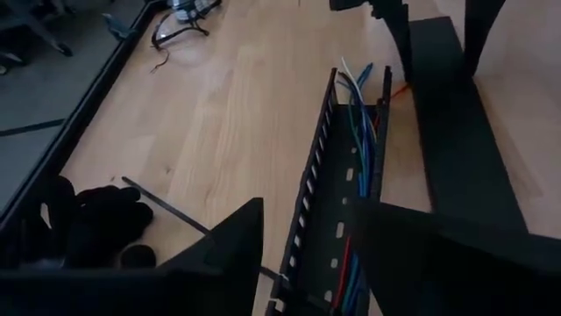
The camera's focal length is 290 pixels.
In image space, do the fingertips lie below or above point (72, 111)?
In the photo, the fingertips are below point (72, 111).
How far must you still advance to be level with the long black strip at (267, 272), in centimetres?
Approximately 7.1 cm.
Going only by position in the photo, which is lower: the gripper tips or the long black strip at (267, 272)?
The long black strip at (267, 272) is lower in the photo.
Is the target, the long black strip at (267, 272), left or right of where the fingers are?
I'm going with left.
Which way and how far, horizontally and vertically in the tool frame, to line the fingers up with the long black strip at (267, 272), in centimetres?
Shift 2.1 cm to the left and 9.3 cm down.
